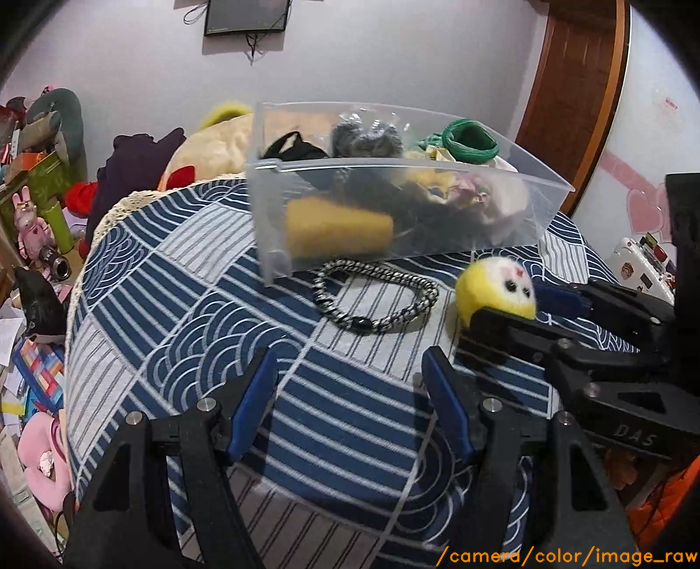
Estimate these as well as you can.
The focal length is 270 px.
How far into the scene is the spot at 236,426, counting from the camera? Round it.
0.07 metres.
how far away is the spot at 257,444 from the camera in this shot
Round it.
0.10 metres.
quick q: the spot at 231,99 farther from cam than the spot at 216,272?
Yes.
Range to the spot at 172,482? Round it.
0.08 metres.
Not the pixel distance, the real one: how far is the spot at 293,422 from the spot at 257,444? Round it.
0.02 metres.
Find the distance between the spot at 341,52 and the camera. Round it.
1.04 metres.
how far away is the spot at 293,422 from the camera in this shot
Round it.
0.11 metres.
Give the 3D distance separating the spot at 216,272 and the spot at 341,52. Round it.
1.51 metres.
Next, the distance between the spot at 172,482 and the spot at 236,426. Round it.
0.07 metres.
